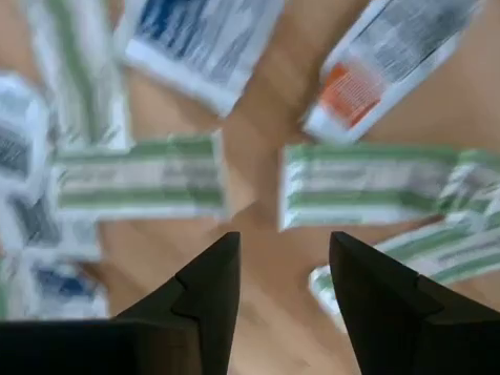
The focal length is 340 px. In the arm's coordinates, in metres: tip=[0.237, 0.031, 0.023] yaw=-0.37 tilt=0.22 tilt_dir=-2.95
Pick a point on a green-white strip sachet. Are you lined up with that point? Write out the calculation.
Green-white strip sachet: at (363, 184)
Spot straight below the gripper: (299, 191)
Offset right in the image ≈ 0.026 m
Offset up in the image ≈ 0.006 m
Image right, in the arm's axes = (cos(yaw), sin(yaw)) = (cos(-0.37), sin(-0.37)) = (0.932, -0.362)
Image up, in the arm's axes = (-sin(yaw), cos(yaw)) = (0.362, 0.932)
Move = offset right × image right + offset up × image up = 0.026 × (0.932, -0.362) + 0.006 × (0.362, 0.932) = (0.026, -0.004) m
Goal = tip + move = (0.237, 0.031) + (0.026, -0.004) = (0.263, 0.027) m
Distance to move = √(0.026² + (-0.004)²) = 0.026 m
Lined up (within 0.02 m)? 0.026 ≥ 0.02, so no
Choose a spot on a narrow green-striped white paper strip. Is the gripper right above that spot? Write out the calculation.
Narrow green-striped white paper strip: at (69, 24)
Spot straight below the gripper: (299, 191)
Offset right in the image ≈ -0.085 m
Offset up in the image ≈ 0.062 m
Image right, in the arm's axes = (cos(yaw), sin(yaw)) = (cos(-0.37), sin(-0.37)) = (0.932, -0.362)
Image up, in the arm's axes = (-sin(yaw), cos(yaw)) = (0.362, 0.932)
Move = offset right × image right + offset up × image up = -0.085 × (0.932, -0.362) + 0.062 × (0.362, 0.932) = (-0.057, 0.089) m
Goal = tip + move = (0.237, 0.031) + (-0.057, 0.089) = (0.180, 0.120) m
Distance to move = √((-0.057)² + 0.089²) = 0.106 m
Lined up (within 0.02 m)? 0.106 ≥ 0.02, so no
